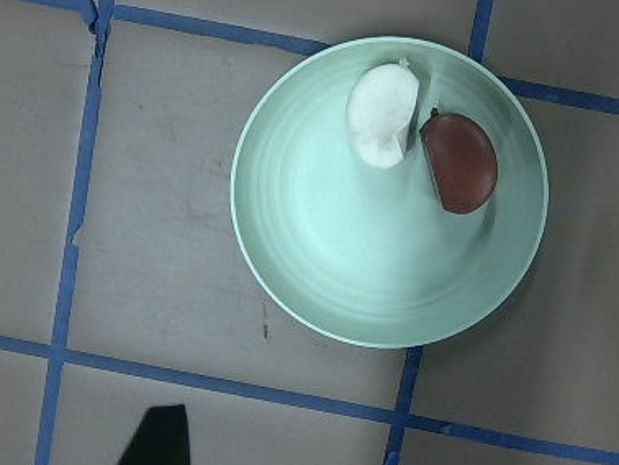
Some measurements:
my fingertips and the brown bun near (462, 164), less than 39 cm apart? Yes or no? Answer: Yes
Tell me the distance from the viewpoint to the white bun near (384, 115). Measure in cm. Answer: 45.8 cm
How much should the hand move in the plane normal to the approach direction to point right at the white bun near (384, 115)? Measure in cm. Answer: 0.2 cm right; 4.5 cm up
